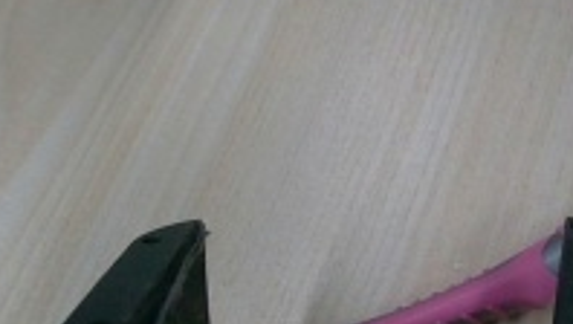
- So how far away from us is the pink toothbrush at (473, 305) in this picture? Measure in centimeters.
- 11.5 cm
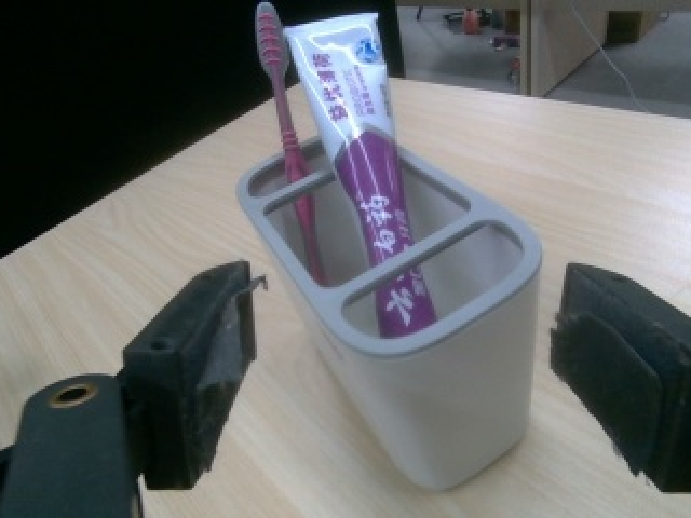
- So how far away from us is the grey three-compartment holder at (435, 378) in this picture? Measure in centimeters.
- 15.1 cm
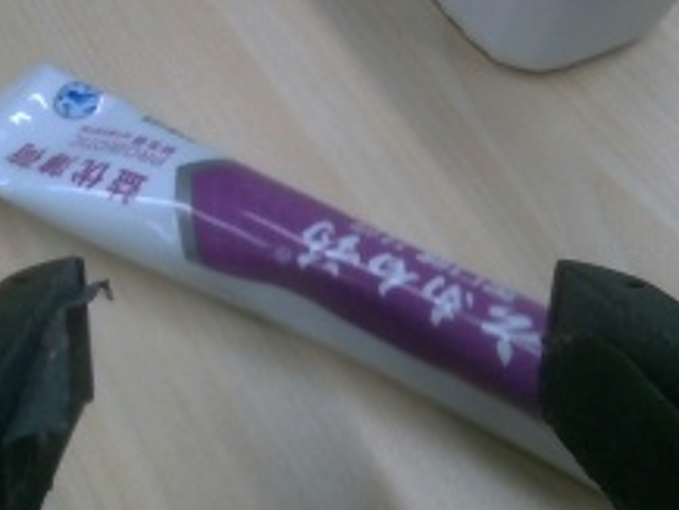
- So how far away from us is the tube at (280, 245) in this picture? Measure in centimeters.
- 14.3 cm
